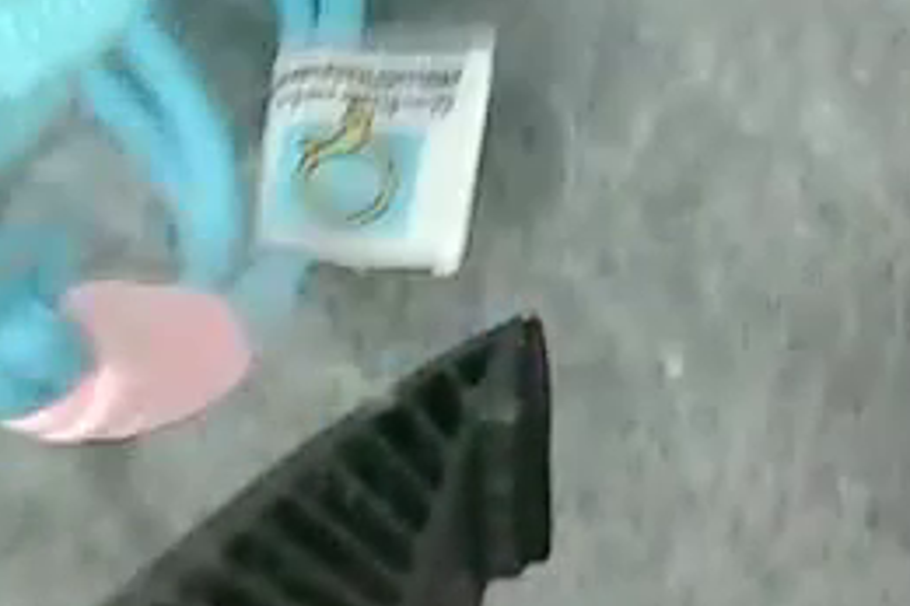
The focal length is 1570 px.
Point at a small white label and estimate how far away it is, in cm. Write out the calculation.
Pixel: (376, 145)
Endpoints: (364, 269), (383, 35)
Apparent span = √((383 - 364)² + (269 - 35)²) = 235 px
Actual span ≈ 3.2 cm
Distance = focal length × actual span / apparent span = 1570 × 3.2 / 235 = 21.4 cm
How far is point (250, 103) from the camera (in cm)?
21.3
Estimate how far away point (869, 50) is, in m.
0.230
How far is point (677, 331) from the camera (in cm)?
22.3
